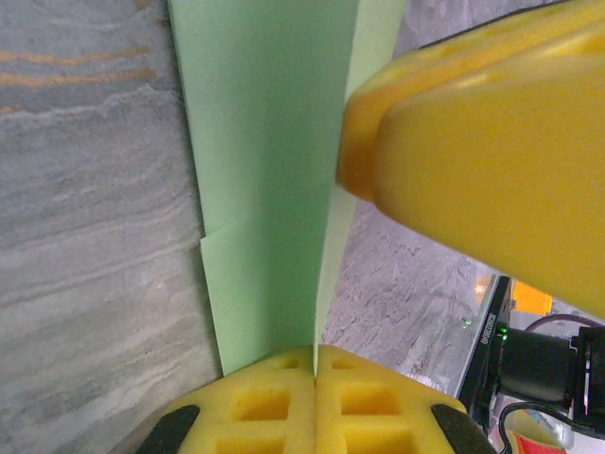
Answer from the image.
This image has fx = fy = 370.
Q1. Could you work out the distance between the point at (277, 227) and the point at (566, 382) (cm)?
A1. About 33.3 centimetres.

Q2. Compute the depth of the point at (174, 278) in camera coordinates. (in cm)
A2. About 6.8 centimetres.

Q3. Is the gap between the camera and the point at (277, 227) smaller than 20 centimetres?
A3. Yes.

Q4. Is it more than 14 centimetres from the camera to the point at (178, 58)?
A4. No.

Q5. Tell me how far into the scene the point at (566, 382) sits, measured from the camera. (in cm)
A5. About 29.9 centimetres.

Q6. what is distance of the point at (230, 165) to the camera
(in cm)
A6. About 7.3 centimetres.

